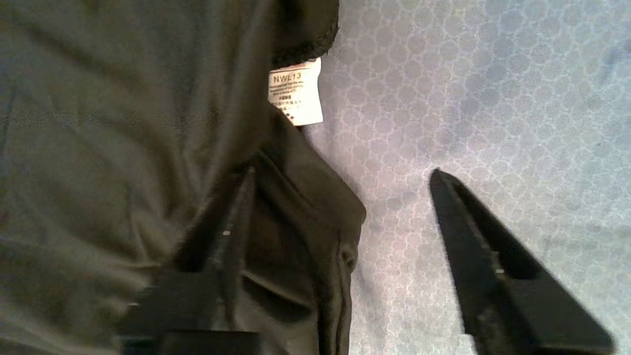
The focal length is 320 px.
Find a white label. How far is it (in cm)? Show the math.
Pixel: (296, 91)
Opposite edges: (294, 65), (296, 125)
Size in the image = sqrt((296 - 294)^2 + (125 - 65)^2) = 60 px
Actual size ≈ 2.5 cm
Depth = focal length * actual size / size in the image = 320 * 2.5 / 60 = 13.3 cm
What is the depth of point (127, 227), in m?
0.145
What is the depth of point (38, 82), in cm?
12.8
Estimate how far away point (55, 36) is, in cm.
12.8
